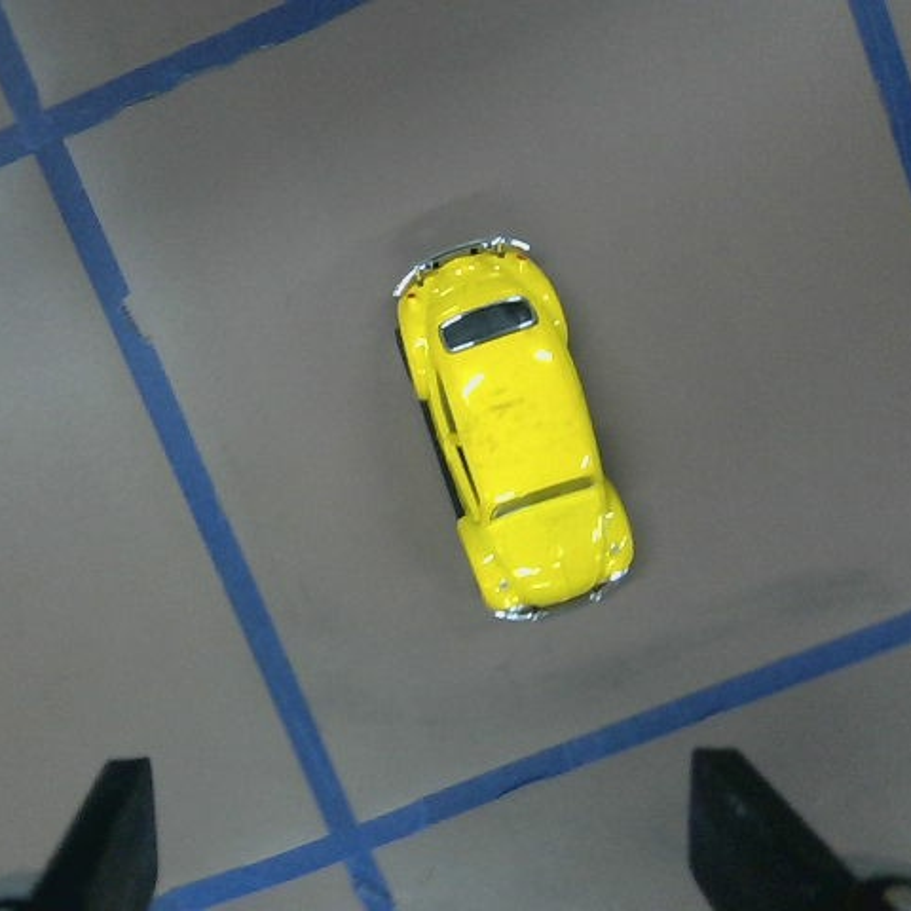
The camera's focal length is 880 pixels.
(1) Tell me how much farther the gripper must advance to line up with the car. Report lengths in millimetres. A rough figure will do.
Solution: 88 millimetres
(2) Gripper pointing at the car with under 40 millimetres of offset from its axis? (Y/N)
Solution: N
